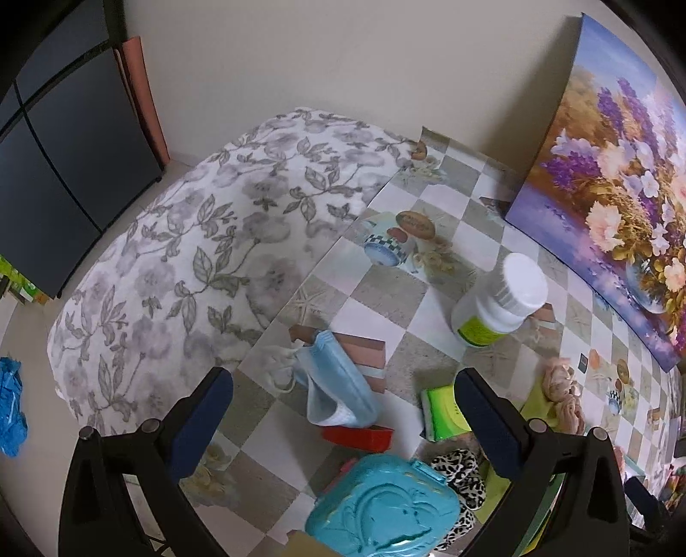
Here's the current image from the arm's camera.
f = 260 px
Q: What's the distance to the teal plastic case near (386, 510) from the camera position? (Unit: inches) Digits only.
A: 4.4
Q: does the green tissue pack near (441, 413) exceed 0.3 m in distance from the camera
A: Nope.
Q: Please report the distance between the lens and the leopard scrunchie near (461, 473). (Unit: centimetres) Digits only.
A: 17.0
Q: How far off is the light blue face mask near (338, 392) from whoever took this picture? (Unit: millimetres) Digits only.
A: 188
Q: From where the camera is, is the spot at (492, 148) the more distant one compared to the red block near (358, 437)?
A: Yep.
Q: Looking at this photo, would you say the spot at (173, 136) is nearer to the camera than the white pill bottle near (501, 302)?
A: Nope.
